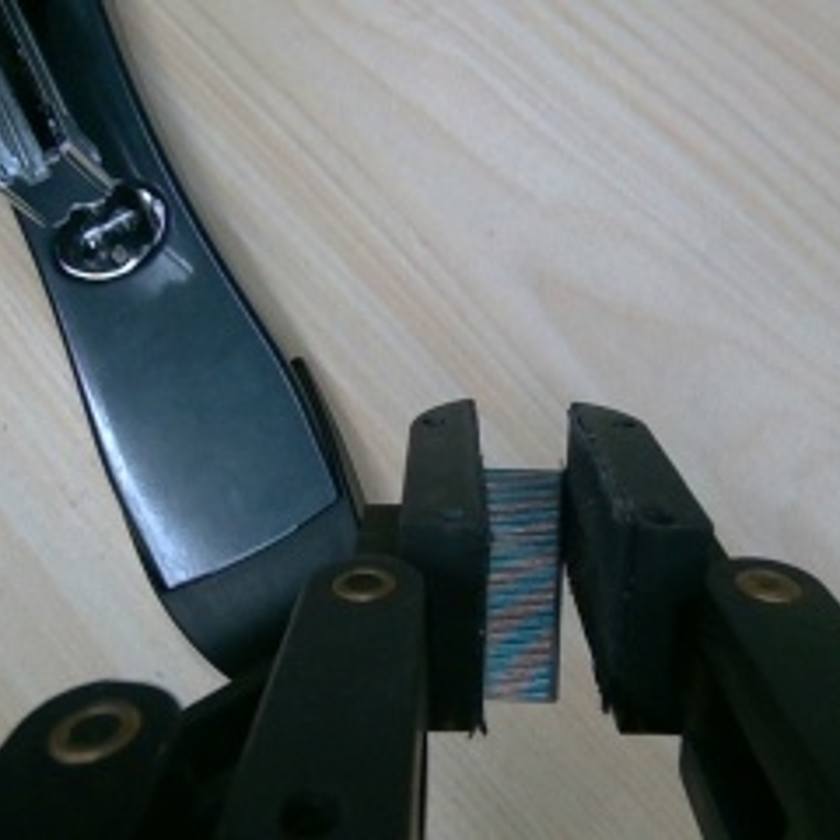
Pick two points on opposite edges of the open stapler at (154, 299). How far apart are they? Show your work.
True size ≈ 4.0 cm
Opposite edges: (65, 338), (226, 269)
Size in pixels = √((226 − 65)² + (338 − 269)²) = 175 px
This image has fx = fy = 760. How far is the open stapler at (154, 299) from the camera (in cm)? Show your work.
Distance = focal length × true size / size in pixels = 760 × 4.0 / 175 = 17.4 cm
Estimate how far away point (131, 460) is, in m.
0.166
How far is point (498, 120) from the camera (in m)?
0.194
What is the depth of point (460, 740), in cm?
16.4
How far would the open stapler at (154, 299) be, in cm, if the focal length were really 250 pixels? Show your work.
Distance = focal length × true size / size in pixels = 250 × 4.0 / 175 = 5.7 cm
